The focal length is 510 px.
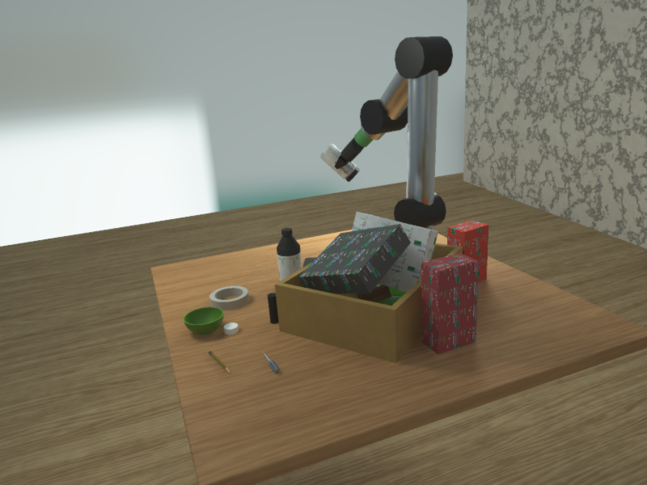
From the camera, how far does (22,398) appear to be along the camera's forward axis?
2464 mm

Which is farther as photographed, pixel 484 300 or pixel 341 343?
pixel 484 300

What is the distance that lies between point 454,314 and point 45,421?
2070mm

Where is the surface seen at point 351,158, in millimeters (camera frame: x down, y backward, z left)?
(-268, -1625, -89)

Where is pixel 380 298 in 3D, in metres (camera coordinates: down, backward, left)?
(0.137, -1.240, -0.139)

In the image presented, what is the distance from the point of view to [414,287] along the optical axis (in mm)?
1087

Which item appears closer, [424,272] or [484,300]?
[424,272]

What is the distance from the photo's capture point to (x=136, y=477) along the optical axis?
6.310ft

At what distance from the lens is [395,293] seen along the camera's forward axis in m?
1.313

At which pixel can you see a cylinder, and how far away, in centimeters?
(272, 308), 121.5 centimeters

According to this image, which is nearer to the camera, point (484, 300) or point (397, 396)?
point (397, 396)

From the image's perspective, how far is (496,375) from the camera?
0.969 metres

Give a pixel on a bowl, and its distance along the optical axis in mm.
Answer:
(202, 318), 1248 mm

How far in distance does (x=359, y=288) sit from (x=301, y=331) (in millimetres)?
182

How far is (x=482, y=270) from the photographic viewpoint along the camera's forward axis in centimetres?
137.3

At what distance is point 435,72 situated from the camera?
4.313 ft

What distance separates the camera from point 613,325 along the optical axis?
3.660 ft

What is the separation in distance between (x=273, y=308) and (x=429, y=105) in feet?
2.182

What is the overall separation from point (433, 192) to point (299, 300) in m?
0.546

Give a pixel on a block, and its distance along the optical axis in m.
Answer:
(376,294), 1.238 m
